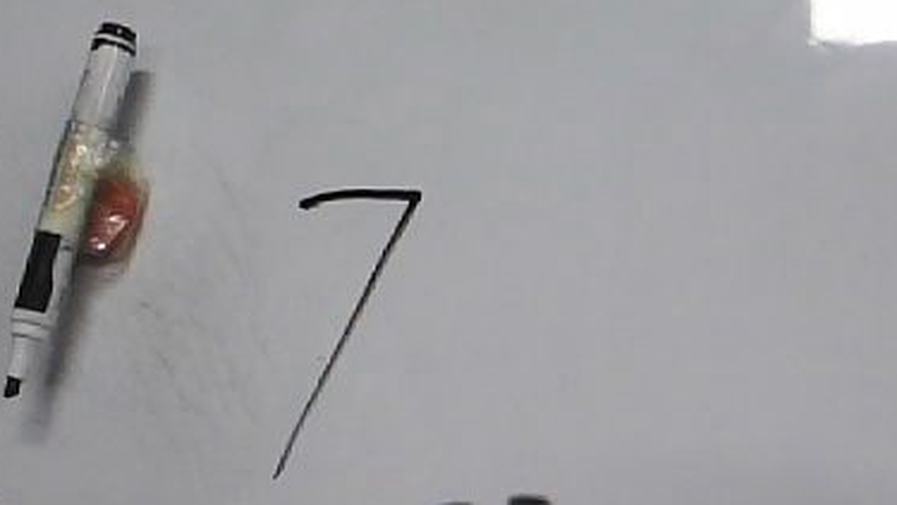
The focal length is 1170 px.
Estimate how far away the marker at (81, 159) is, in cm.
41.0
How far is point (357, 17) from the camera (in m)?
0.412
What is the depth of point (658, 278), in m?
0.342
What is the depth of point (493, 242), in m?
0.367
